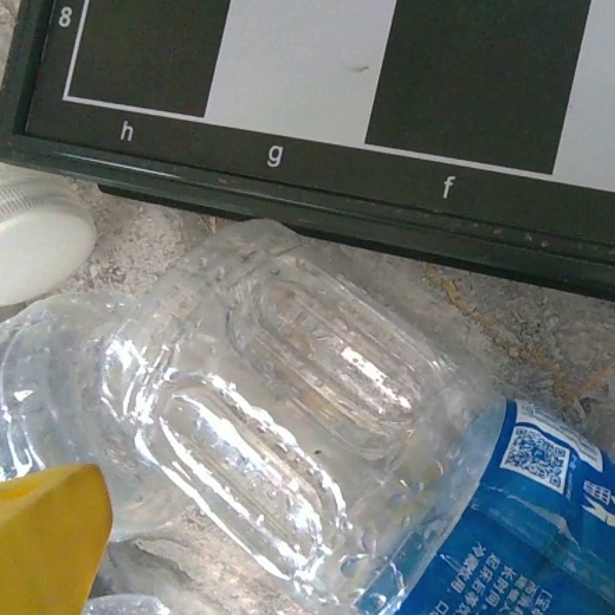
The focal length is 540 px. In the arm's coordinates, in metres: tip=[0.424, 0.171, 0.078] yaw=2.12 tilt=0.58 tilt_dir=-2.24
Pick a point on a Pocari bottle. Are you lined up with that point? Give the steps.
Pocari bottle: pixel (324, 444)
Going straight down, the gripper lands at: (377, 487)
Offset right in the image ~ -0.008 m
Offset up in the image ~ 0.007 m
Image right, in the arm's axes = (cos(yaw), sin(yaw)) = (cos(2.12), sin(2.12)) = (-0.522, 0.853)
Image up, in the arm's axes = (-sin(yaw), cos(yaw)) = (-0.853, -0.522)
Move = offset right * image right + offset up * image up = -0.008 * (-0.522, 0.853) + 0.007 * (-0.853, -0.522) = (-0.002, -0.010) m
Goal = tip + move = (0.424, 0.171) + (-0.002, -0.010) = (0.422, 0.161) m
Distance to move = sqrt((-0.002)**2 + (-0.010)**2) = 0.010 m
Lined up (within 0.02 m)? 0.010 < 0.02, so yes
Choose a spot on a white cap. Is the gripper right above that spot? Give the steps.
White cap: pixel (10, 232)
Going straight down, the gripper lands at: (377, 487)
Offset right in the image ~ -0.097 m
Offset up in the image ~ 0.054 m
Image right, in the arm's axes = (cos(yaw), sin(yaw)) = (cos(2.12), sin(2.12)) = (-0.522, 0.853)
Image up, in the arm's axes = (-sin(yaw), cos(yaw)) = (-0.853, -0.522)
Move = offset right * image right + offset up * image up = -0.097 * (-0.522, 0.853) + 0.054 * (-0.853, -0.522) = (0.005, -0.111) m
Goal = tip + move = (0.424, 0.171) + (0.005, -0.111) = (0.429, 0.060) m
Distance to move = sqrt(0.005**2 + (-0.111)**2) = 0.111 m
Lined up (within 0.02 m)? 0.111 >= 0.02, so no
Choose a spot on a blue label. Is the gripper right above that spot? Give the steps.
Blue label: pixel (550, 539)
Going straight down, the gripper lands at: (377, 487)
Offset right in the image ~ 0.029 m
Offset up in the image ~ -0.007 m
Image right, in the arm's axes = (cos(yaw), sin(yaw)) = (cos(2.12), sin(2.12)) = (-0.522, 0.853)
Image up, in the arm's axes = (-sin(yaw), cos(yaw)) = (-0.853, -0.522)
Move = offset right * image right + offset up * image up = 0.029 * (-0.522, 0.853) + (-0.007) * (-0.853, -0.522) = (-0.009, 0.028) m
Goal = tip + move = (0.424, 0.171) + (-0.009, 0.028) = (0.415, 0.199) m
Distance to move = sqrt((-0.009)**2 + 0.028**2) = 0.029 m
Lined up (within 0.02 m)? 0.029 >= 0.02, so no
